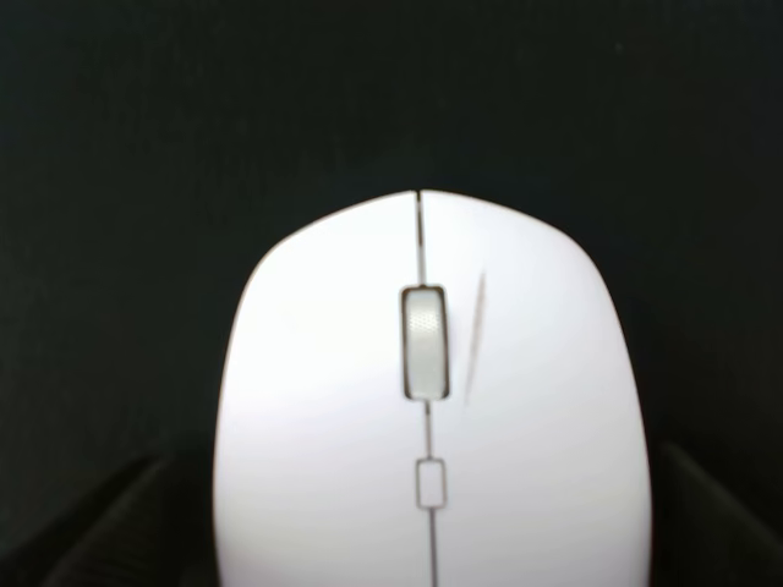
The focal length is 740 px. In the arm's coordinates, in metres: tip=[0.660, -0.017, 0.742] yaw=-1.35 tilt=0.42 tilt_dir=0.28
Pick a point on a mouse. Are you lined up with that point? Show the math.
Mouse: at (430, 417)
Spot straight below the gripper: (409, 480)
Gap right in the image ~ 0.002 m
Gap up in the image ~ 0.013 m
Image right, in the arm's axes = (cos(yaw), sin(yaw)) = (cos(-1.35), sin(-1.35)) = (0.219, -0.976)
Image up, in the arm's axes = (-sin(yaw), cos(yaw)) = (0.976, 0.219)
Move = gap right * image right + gap up * image up = 0.002 * (0.219, -0.976) + 0.013 * (0.976, 0.219) = (0.013, 0.001) m
Target = tip + move = (0.660, -0.017) + (0.013, 0.001) = (0.673, -0.016) m
Distance to move = sqrt(0.013**2 + 0.001**2) = 0.013 m
Lined up (within 0.02 m)? 0.013 < 0.02, so yes
